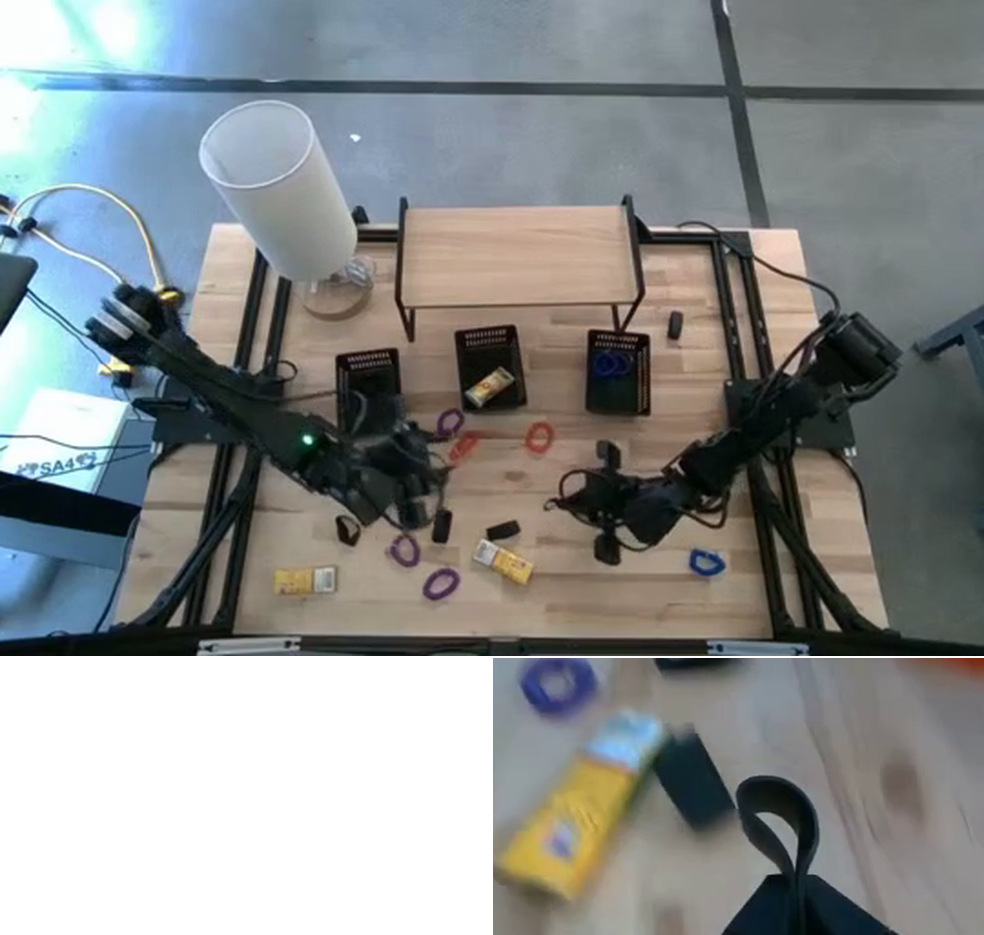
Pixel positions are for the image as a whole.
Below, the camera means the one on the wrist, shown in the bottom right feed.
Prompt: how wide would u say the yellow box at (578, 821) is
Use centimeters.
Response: 3.3 centimetres

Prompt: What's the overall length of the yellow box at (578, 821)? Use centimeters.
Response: 9.7 centimetres

